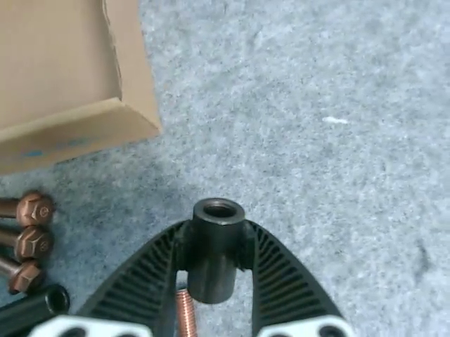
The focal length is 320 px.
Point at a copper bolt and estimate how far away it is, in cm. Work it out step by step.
Pixel: (31, 210)
Endpoints: (24, 195), (28, 225)
Size in pixels = √((28 − 24)² + (225 − 195)²) = 30 px
Real size ≈ 1.7 cm
Depth = focal length × real size ÷ size in pixels = 320 × 1.7 ÷ 30 = 18.1 cm
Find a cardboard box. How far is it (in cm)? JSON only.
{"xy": [77, 96], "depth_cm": 19.1}
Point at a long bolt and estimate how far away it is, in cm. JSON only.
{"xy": [25, 276], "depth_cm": 16.9}
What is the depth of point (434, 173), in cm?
16.8
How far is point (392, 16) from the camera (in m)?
0.179
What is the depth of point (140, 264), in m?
0.096
